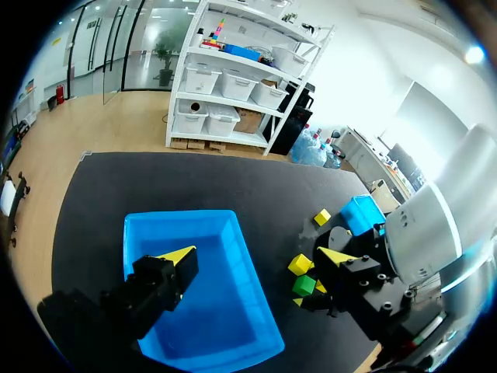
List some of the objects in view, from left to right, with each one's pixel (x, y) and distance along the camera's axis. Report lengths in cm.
1. cardboard box: [181, 144], 142.7 cm
2. clear plastic storage box: [186, 120], 128.7 cm
3. clear plastic storage box: [201, 78], 103.0 cm
4. white storage shelf: [216, 96], 119.6 cm
5. clear plastic storage box: [222, 120], 139.6 cm
6. clear plastic storage box: [237, 85], 119.3 cm
7. small blue bin: [245, 53], 98.1 cm
8. cardboard box: [250, 121], 165.9 cm
9. white storage shelf: [256, 139], 176.7 cm
10. clear plastic storage box: [264, 95], 134.1 cm
11. white storage shelf: [272, 71], 113.6 cm
12. clear plastic storage box: [286, 61], 110.0 cm
13. yellow cube: [300, 264], 28.3 cm
14. large plastic water bottle: [302, 141], 189.9 cm
15. green cube: [304, 285], 25.3 cm
16. yellow cube: [321, 217], 40.7 cm
17. small blue bin: [361, 214], 42.4 cm

